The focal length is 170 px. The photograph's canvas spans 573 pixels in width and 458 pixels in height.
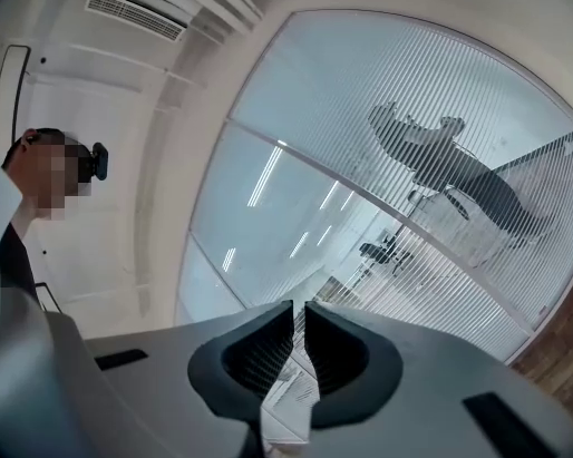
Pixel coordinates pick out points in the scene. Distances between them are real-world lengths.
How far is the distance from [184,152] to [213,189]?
0.633m

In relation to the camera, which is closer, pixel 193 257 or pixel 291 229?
pixel 291 229

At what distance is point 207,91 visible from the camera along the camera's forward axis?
1120 millimetres

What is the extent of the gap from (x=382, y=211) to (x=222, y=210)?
933 mm

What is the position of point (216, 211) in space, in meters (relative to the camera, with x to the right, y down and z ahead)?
(-0.478, -0.118, 1.109)

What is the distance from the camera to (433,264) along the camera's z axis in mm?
471

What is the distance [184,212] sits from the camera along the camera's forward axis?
133.8cm

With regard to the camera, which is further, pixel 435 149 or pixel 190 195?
pixel 190 195

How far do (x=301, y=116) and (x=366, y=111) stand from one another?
30.2 centimetres

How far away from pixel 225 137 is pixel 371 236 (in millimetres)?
1063

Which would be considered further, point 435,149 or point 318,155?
point 318,155

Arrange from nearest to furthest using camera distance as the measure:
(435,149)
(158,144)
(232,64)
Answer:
(435,149) < (232,64) < (158,144)

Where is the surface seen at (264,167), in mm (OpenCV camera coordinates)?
(-117, -321, 847)

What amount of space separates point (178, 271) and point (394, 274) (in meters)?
1.773

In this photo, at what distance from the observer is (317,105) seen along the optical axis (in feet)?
2.127

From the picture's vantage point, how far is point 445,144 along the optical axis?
0.397 m

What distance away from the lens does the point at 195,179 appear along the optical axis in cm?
121.3

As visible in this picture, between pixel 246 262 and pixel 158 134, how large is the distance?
1781mm

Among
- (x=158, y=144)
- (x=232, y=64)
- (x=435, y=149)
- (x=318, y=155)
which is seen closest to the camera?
(x=435, y=149)

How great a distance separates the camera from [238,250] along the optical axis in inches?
40.09

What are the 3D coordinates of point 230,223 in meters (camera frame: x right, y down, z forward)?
(-0.355, -0.033, 1.037)

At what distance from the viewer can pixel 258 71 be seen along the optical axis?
0.818 m

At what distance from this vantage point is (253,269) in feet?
3.153
